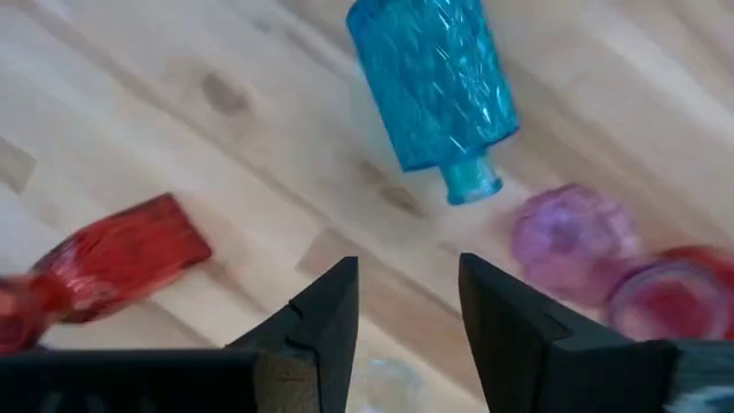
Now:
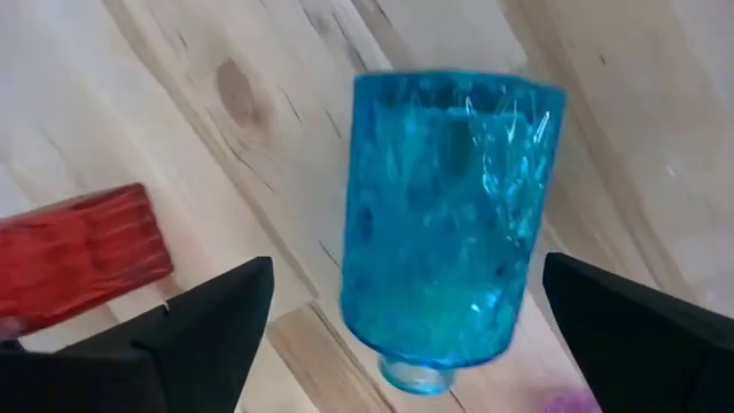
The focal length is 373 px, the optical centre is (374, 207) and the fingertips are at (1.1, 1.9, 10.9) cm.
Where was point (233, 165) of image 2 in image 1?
[235, 148]
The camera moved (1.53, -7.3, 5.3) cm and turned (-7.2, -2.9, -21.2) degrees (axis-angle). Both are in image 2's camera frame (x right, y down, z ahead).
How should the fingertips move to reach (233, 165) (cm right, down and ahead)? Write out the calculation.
Same point in image 1: (235, 148)
Lens distortion: small
Corrected for the turn = (235, 148) rotated by (7.2, 2.9, 21.2) degrees = (291, 57)
Parallax in y = 57 − 165 = -108 px
Pixels from centre = 57 − 207 = -150 px
Depth = (focal length × move down − pixels from centre × move ahead) / parallax = (373 × (-7.3) − (-150) × 5.3) / (-108) = (-2722.9 − (-795)) / (-108) = -1927.9 / (-108) = 17.9 cm
Right of the camera = (x − centre x) × depth / focal length = (233 − 374) × 17.9 / 373 = -6.8 cm
Down from the camera = (y − centre y) × depth / focal length = (165 − 207) × 17.9 / 373 = -2.0 cm
Offset = (right, down, depth) − fingertips = (-6.8, -2.0, 17.9) − (1.1, 1.9, 10.9) = (-7.9, -3.9, 7.0) cm
Between the fingers? no
